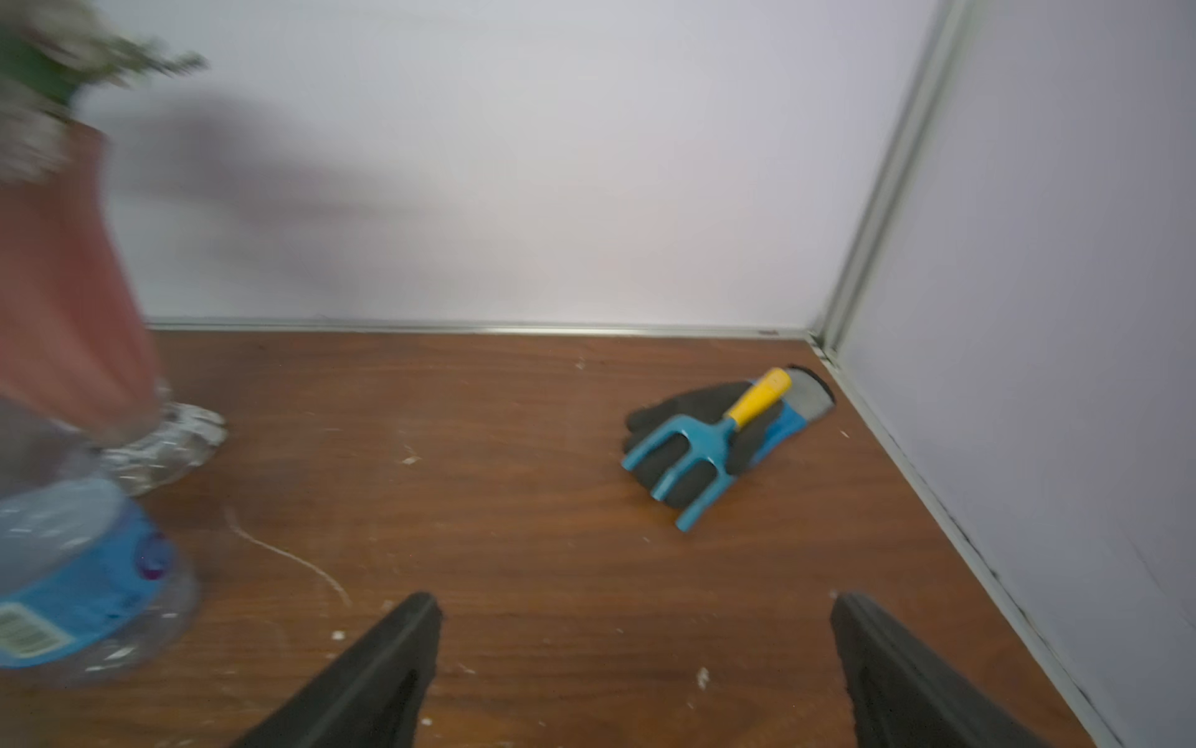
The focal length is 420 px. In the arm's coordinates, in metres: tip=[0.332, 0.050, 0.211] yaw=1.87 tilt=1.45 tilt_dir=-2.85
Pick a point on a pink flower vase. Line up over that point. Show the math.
Pink flower vase: pixel (139, 427)
Going straight down, the gripper lands: below the image
Offset right in the image ≈ -0.365 m
Offset up in the image ≈ 0.195 m
Image right, in the arm's axes = (cos(yaw), sin(yaw)) = (cos(1.87), sin(1.87)) = (-0.295, 0.956)
Image up, in the arm's axes = (-sin(yaw), cos(yaw)) = (-0.956, -0.295)
Move = offset right * image right + offset up * image up = -0.365 * (-0.295, 0.956) + 0.195 * (-0.956, -0.295) = (-0.079, -0.406) m
Goal = tip + move = (0.332, 0.050) + (-0.079, -0.406) = (0.253, -0.356) m
Length of the move = sqrt((-0.079)^2 + (-0.406)^2) = 0.414 m
Lined up before the move (within 0.02 m)? 0.414 >= 0.02, so no
